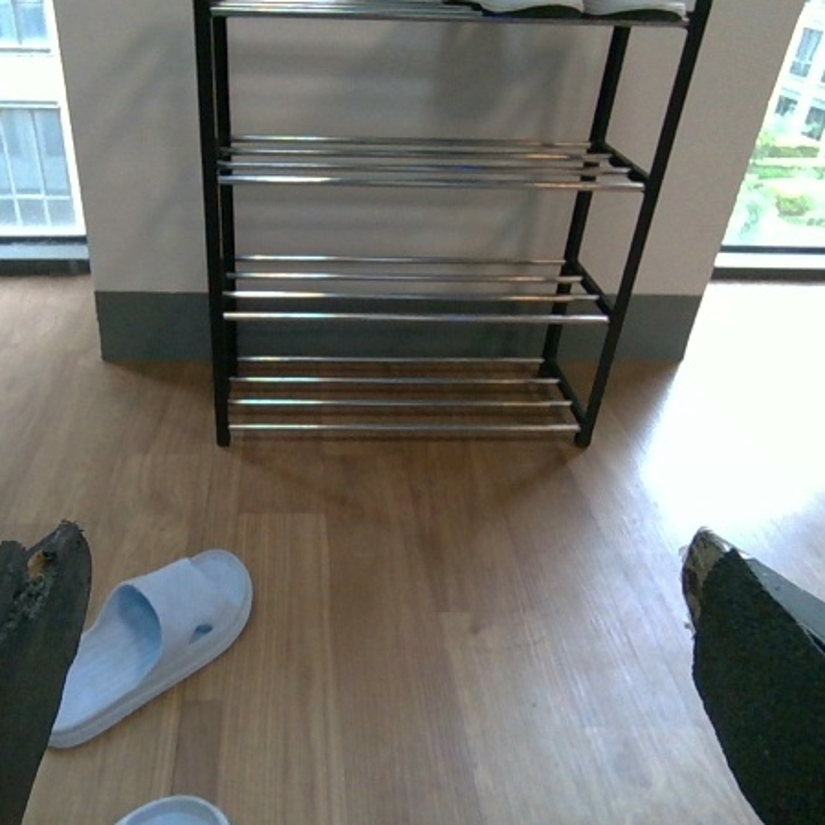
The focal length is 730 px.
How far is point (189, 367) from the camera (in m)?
1.144
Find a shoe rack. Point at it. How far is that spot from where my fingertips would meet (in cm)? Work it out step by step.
Where the fingertips would meet: pixel (379, 549), depth ≈ 10.2 cm
Shoe rack: pixel (268, 393), depth ≈ 108.6 cm
Ahead = object depth - fingertip depth = 108.6 - 10.2 = 98.4 cm
Right of the fingertips ≈ -7.7 cm
Down from the fingertips ≈ -2.5 cm
Distance = √(ahead² + right² + down²) = √(98.4² + (-7.7)² + (-2.5)²) = 98.7 cm
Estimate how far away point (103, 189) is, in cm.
103.8
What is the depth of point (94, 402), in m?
1.050
